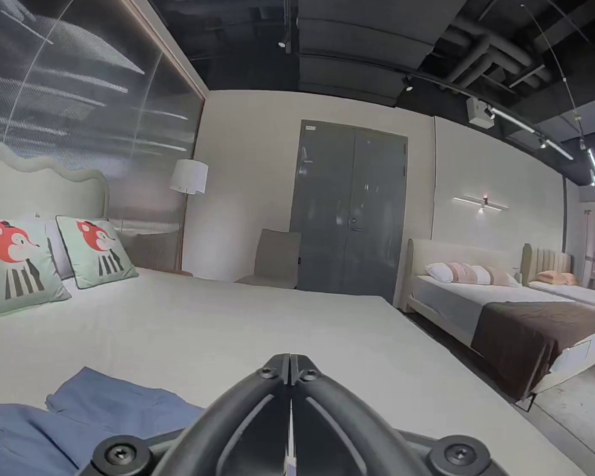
> Need depth of pixel [427, 150] from the camera.
(A) 936 cm (B) 295 cm (C) 1669 cm (D) 525 cm
(B) 295 cm
> quick check: pixel [141, 96] or pixel [199, 110] closer to cam?
(A) pixel [199, 110] (B) pixel [141, 96]
(B) pixel [141, 96]
> Does pixel [191, 89] lie beyond 400 cm of the camera?
(A) Yes (B) No
(B) No
> What's the depth of pixel [102, 193] in this frame?
(A) 138 cm (B) 297 cm
(A) 138 cm
> I need to know: is pixel [394, 346] over 30 cm from the camera?
(A) No (B) Yes
(B) Yes
> Guess how far pixel [276, 192] is from the lens.
(A) 297 cm (B) 137 cm (C) 643 cm
(A) 297 cm
